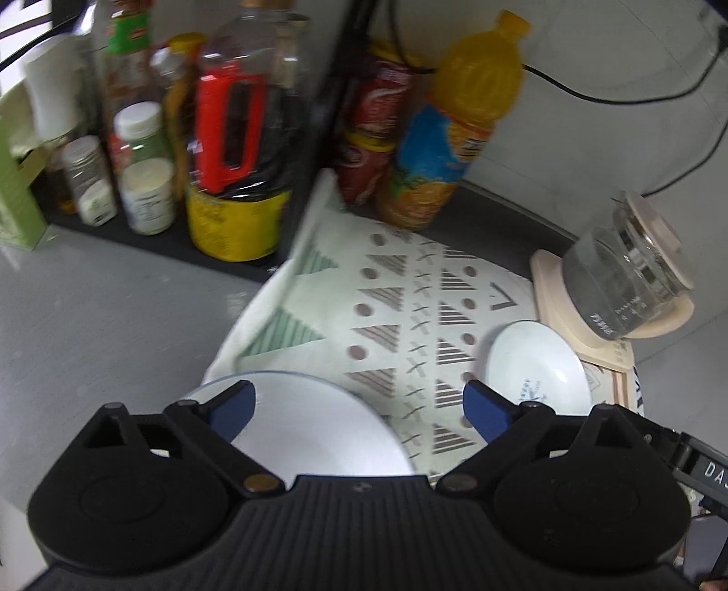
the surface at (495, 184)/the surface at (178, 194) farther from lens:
surface at (495, 184)
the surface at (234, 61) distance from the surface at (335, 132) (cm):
20
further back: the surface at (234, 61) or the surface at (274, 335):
surface at (274, 335)
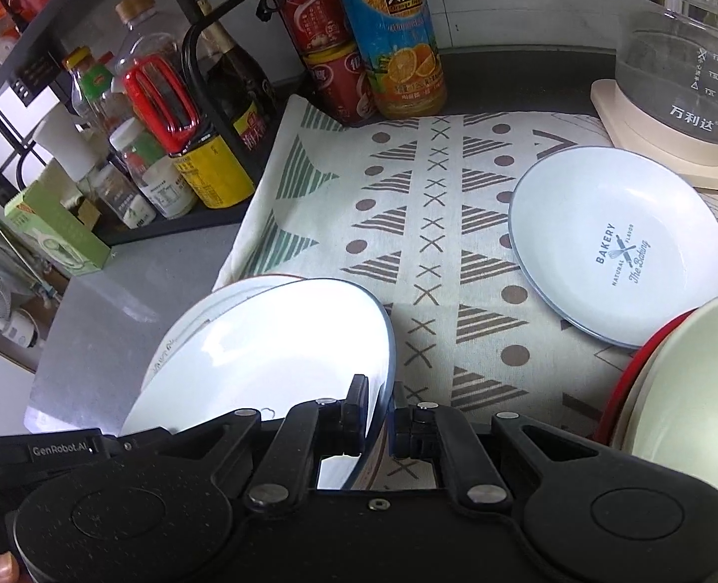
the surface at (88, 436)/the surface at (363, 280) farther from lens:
surface at (363, 280)
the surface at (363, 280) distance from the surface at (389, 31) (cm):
23
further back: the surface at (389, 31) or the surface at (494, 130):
surface at (494, 130)
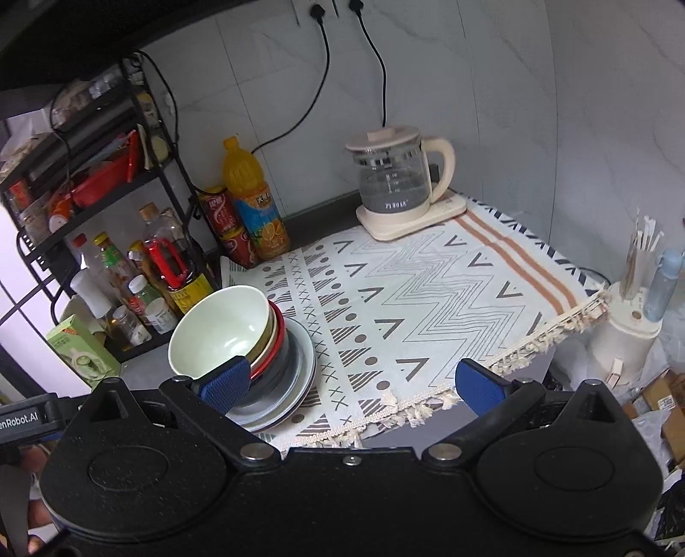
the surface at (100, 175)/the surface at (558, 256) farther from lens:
surface at (558, 256)
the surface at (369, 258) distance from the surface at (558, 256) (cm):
36
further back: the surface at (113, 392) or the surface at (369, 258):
surface at (369, 258)
